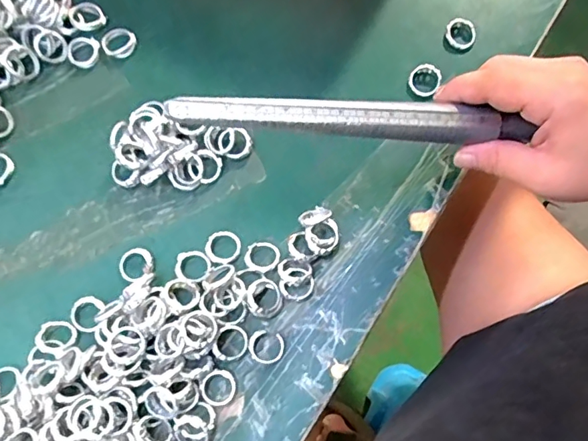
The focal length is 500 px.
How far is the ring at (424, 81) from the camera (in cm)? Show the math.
Endpoints: (424, 63), (424, 99)
True size ≈ 2.5 cm
Apparent size = 99 - 63 = 36 px
Distance = focal length * true size / apparent size = 500 * 2.5 / 36 = 34.7 cm
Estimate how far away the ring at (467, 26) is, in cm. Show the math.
Endpoints: (459, 17), (459, 51)
True size ≈ 2.4 cm
Apparent size = 51 - 17 = 34 px
Distance = focal length * true size / apparent size = 500 * 2.4 / 34 = 35.3 cm
